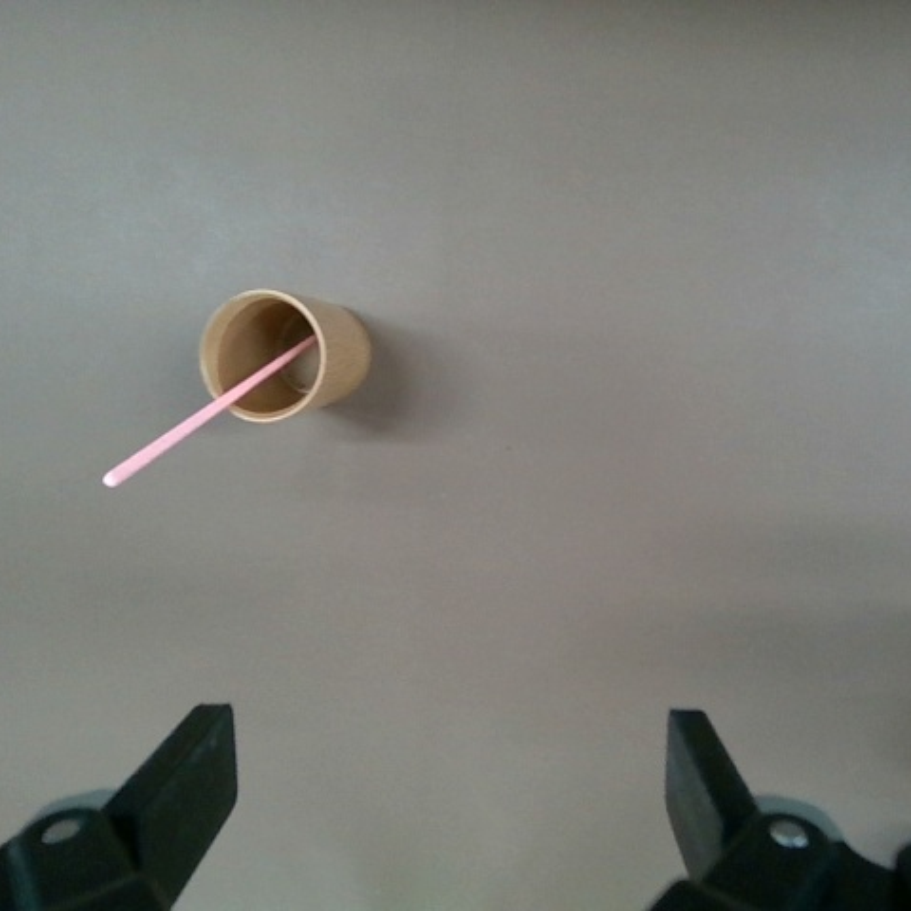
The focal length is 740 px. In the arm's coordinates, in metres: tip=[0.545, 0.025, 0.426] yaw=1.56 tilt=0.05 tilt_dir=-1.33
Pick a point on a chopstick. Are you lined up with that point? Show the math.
Chopstick: at (173, 437)
Where the gripper would land: (512, 465)
Gap right in the picture ≈ -0.192 m
Gap up in the picture ≈ 0.041 m
Picture right, in the arm's axes = (cos(yaw), sin(yaw)) = (cos(1.56), sin(1.56)) = (0.011, 1.000)
Picture up, in the arm's axes = (-sin(yaw), cos(yaw)) = (-1.000, 0.011)
Move = gap right × picture right + gap up × picture up = -0.192 × (0.011, 1.000) + 0.041 × (-1.000, 0.011) = (-0.043, -0.192) m
Goal = tip + move = (0.545, 0.025) + (-0.043, -0.192) = (0.502, -0.167) m
Length of the move = √((-0.043)² + (-0.192)²) = 0.197 m
Lined up (within 0.02 m)? 0.197 ≥ 0.02, so no
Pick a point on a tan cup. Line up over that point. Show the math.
Tan cup: at (344, 353)
Where the gripper would land: (512, 465)
Gap right in the picture ≈ -0.112 m
Gap up in the picture ≈ 0.089 m
Picture right, in the arm's axes = (cos(yaw), sin(yaw)) = (cos(1.56), sin(1.56)) = (0.011, 1.000)
Picture up, in the arm's axes = (-sin(yaw), cos(yaw)) = (-1.000, 0.011)
Move = gap right × picture right + gap up × picture up = -0.112 × (0.011, 1.000) + 0.089 × (-1.000, 0.011) = (-0.090, -0.111) m
Goal = tip + move = (0.545, 0.025) + (-0.090, -0.111) = (0.455, -0.086) m
Length of the move = √((-0.090)² + (-0.111)²) = 0.143 m
Lined up before the move (within 0.02 m)? 0.143 ≥ 0.02, so no
